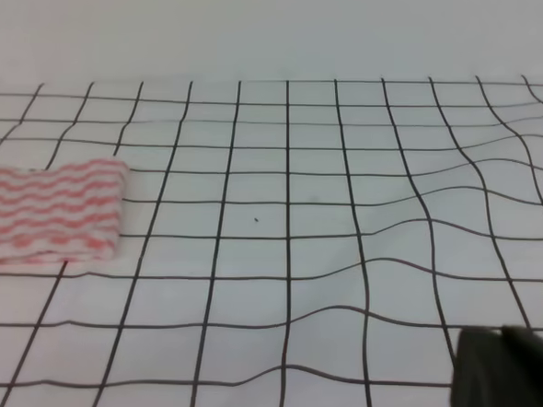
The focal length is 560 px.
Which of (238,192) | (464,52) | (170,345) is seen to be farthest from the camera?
(464,52)

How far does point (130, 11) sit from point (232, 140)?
15.3cm

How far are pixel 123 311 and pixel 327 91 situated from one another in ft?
1.023

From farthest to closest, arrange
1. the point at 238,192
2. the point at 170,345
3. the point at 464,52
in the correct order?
the point at 464,52
the point at 238,192
the point at 170,345

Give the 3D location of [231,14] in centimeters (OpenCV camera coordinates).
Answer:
(-3.6, -17.1, 51.4)

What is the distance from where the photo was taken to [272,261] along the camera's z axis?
0.361m

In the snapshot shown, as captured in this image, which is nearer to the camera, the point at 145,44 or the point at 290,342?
the point at 290,342

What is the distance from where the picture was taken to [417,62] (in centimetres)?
54.7

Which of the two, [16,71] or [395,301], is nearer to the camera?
[395,301]

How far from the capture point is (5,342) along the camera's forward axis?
305 millimetres

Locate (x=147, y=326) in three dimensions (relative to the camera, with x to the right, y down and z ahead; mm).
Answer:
(-70, 70, 316)

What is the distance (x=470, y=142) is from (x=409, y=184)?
8.6 centimetres

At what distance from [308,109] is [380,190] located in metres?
0.131

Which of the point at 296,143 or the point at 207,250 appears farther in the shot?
the point at 296,143

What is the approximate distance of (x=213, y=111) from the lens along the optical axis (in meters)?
0.512

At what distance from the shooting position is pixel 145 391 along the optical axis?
283mm

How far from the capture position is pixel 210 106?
1.703 feet

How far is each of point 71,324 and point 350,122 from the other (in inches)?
11.70

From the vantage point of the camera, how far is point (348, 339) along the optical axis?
0.312 metres

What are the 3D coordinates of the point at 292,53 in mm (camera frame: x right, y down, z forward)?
(20, -143, 541)

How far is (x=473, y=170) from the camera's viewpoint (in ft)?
1.450

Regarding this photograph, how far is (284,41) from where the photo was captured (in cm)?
53.3

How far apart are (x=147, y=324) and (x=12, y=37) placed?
0.339 metres
